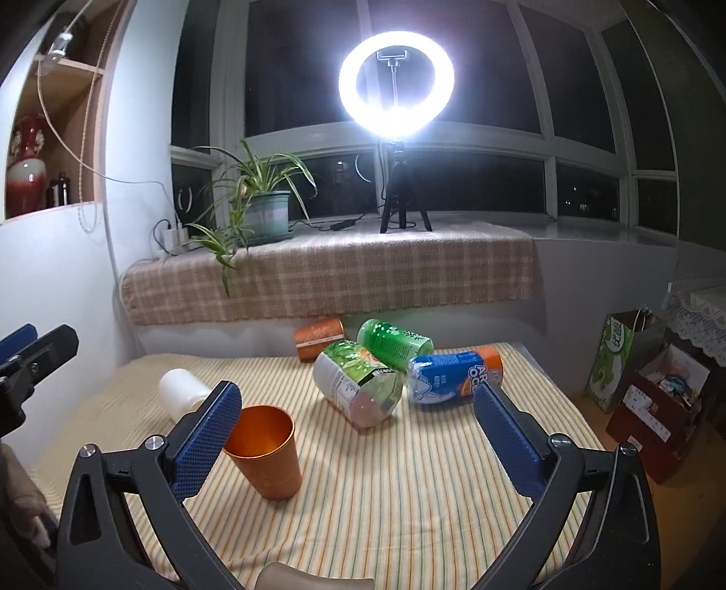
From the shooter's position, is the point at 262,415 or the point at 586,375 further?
the point at 586,375

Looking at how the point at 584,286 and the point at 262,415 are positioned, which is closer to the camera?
the point at 262,415

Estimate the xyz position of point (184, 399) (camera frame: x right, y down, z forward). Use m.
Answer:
(-0.211, 0.120, 0.280)

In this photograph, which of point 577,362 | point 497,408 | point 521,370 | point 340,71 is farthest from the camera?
point 577,362

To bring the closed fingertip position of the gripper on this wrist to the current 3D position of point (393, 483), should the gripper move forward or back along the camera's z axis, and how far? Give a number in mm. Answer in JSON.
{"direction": "forward", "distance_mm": 112}

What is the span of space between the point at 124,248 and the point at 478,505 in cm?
86.5

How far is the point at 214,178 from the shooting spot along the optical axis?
1083mm

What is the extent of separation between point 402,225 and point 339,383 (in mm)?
421

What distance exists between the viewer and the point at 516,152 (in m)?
1.08

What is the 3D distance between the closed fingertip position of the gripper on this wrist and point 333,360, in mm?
218

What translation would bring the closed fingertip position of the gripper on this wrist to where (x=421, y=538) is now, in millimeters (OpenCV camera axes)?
(55, 172, 46)

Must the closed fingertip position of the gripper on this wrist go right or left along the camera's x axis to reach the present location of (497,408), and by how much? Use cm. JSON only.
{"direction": "right", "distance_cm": 4.7}

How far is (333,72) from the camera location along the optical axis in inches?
38.41

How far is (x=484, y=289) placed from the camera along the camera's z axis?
49.7 cm

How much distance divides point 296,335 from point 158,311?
1.194 ft

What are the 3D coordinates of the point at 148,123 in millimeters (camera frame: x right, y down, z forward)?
(-636, -545, 538)

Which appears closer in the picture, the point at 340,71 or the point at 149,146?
the point at 340,71

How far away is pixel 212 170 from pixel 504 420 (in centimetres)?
138.3

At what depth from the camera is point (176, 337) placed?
554mm

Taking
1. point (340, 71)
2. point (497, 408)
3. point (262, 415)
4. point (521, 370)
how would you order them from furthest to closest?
point (340, 71) → point (521, 370) → point (262, 415) → point (497, 408)

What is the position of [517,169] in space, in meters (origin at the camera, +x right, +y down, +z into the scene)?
(0.806, -0.663, 1.125)

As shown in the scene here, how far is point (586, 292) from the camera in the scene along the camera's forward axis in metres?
0.50

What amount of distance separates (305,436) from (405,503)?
15.2cm

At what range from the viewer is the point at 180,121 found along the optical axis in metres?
0.81

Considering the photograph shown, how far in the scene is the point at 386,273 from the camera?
0.49m

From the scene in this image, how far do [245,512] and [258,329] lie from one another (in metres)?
0.38

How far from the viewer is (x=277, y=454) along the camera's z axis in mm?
199
